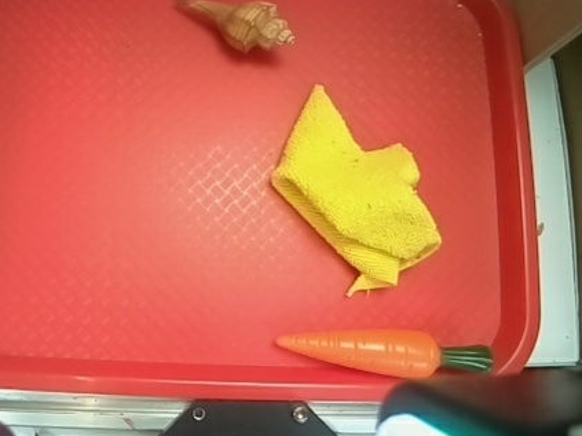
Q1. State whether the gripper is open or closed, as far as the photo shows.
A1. It appears open.

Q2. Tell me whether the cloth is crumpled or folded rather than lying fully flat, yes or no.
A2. Yes, it is.

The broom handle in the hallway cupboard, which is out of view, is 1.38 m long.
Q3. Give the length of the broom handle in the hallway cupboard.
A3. The broom handle is 1.38 m long.

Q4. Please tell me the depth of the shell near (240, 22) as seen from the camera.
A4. 0.286 m, roughly.

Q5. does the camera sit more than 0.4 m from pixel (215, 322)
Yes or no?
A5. No

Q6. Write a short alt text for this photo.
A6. A yellow cloth, a toy carrot and a spiral shell lie on a red tray.

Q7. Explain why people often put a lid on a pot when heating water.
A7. A lid traps heat and steam, so the water boils faster and uses less energy.

